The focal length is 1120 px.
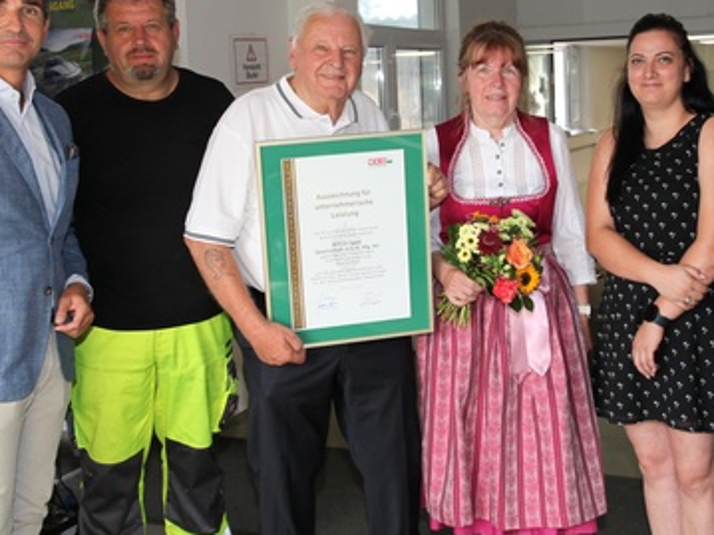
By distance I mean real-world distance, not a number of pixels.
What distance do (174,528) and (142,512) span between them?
0.11 meters

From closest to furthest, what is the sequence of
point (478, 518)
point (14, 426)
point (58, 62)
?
point (14, 426) < point (478, 518) < point (58, 62)

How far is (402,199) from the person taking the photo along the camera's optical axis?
2827 mm

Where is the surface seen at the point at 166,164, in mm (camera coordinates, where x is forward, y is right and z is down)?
(3035, -512, -278)

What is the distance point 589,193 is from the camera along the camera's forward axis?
2.91 metres

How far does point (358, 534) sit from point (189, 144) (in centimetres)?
164

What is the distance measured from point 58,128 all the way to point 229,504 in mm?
2027

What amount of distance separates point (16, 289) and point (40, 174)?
0.30m

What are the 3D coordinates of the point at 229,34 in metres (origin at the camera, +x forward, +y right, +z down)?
(5.39, -0.61, -1.11)

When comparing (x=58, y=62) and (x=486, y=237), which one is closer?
(x=486, y=237)

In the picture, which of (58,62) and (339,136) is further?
(58,62)

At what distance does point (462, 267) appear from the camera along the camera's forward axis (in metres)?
2.79

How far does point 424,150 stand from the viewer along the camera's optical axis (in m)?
2.81

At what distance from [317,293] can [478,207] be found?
48 centimetres

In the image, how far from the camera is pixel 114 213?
119 inches

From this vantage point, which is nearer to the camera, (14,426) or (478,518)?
(14,426)

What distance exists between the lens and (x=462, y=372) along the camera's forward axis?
2918 millimetres

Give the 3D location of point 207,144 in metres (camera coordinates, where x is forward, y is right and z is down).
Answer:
(3.00, -0.40, -0.33)

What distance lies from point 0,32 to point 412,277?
1132mm

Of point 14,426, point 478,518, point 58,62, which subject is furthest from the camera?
point 58,62

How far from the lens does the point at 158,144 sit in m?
3.04

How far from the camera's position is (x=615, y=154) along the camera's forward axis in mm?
2832

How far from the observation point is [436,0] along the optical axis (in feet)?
25.0
